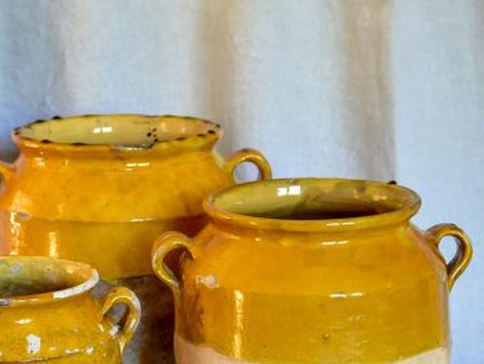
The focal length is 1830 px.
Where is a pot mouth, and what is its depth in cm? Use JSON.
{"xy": [311, 204], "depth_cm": 175.2}
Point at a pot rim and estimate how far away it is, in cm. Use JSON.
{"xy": [317, 222], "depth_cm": 159.1}
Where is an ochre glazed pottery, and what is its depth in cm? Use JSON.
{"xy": [115, 226], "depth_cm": 173.3}
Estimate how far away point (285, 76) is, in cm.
192.2
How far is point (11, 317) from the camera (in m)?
1.579
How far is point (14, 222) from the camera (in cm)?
177.4
